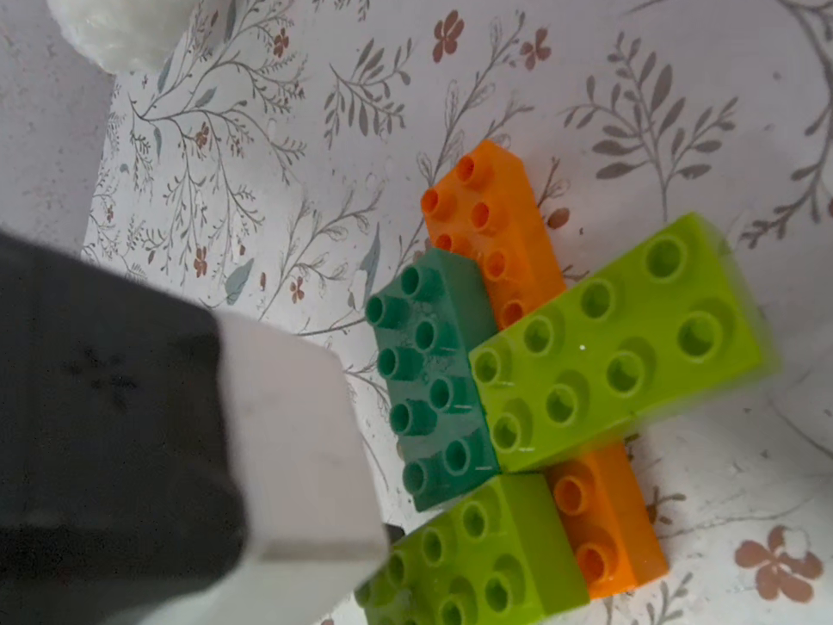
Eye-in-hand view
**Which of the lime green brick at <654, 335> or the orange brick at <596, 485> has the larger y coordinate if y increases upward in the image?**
The lime green brick

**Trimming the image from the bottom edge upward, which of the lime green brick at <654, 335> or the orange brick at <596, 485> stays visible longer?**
The lime green brick

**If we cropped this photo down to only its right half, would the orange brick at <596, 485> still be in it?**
Yes

